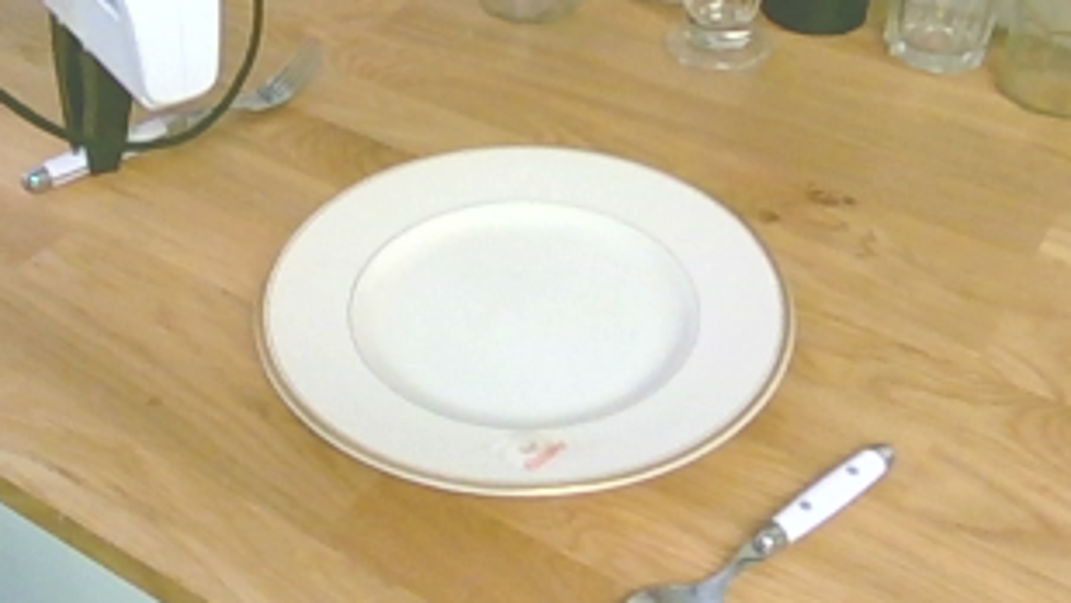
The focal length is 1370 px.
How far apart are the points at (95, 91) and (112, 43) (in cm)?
7.1
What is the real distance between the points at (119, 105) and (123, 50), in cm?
9.5
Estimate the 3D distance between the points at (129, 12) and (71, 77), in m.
0.136
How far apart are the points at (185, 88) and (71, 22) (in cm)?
8.5
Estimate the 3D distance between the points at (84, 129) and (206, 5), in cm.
14.8
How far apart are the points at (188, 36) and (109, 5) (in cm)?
4.4
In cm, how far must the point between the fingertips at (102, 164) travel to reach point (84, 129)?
3.5
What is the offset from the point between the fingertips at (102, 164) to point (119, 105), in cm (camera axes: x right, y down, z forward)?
2.0, -2.9, -3.7
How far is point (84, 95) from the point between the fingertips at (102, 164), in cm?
5.9
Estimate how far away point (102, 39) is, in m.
0.662
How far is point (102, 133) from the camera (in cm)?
74.4
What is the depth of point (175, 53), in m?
0.634
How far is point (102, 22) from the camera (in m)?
0.655
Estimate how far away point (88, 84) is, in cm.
71.7
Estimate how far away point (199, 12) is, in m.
0.633
